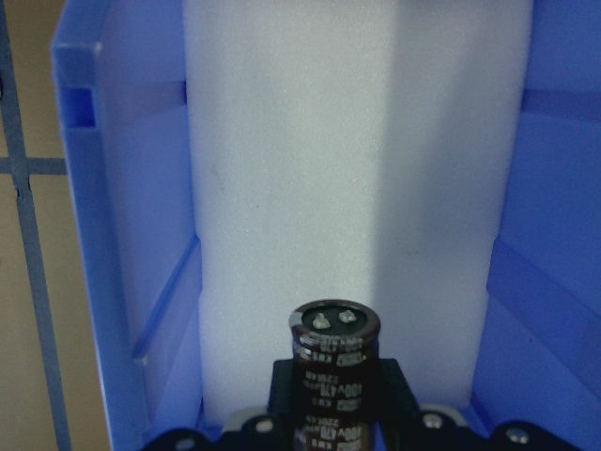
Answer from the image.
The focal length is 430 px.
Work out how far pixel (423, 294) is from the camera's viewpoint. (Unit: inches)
approx. 10.7 in

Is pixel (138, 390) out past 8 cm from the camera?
yes

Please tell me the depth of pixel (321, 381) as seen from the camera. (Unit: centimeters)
approx. 13.2 cm

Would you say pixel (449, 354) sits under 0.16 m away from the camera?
no

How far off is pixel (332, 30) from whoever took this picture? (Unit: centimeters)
approx. 22.3 cm

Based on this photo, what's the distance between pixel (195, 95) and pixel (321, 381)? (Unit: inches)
approx. 6.4 in

